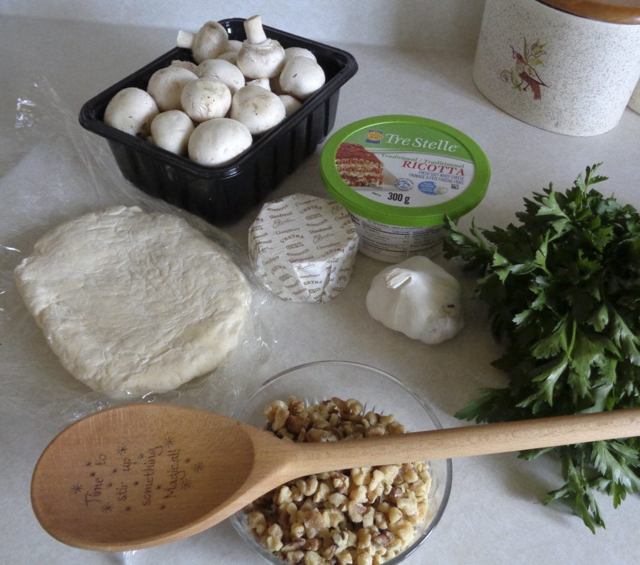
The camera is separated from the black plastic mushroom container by 56.8 cm.
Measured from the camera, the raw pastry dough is 54.6 cm away.
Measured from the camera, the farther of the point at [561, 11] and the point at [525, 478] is the point at [561, 11].
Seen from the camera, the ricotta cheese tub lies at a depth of 59.3 cm.
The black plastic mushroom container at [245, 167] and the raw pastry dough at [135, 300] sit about 11.3 cm from each other.
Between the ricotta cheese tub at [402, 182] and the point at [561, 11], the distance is 17.4 cm.
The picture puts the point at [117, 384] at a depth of 50.8 cm.
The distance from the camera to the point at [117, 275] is 55.8 cm.
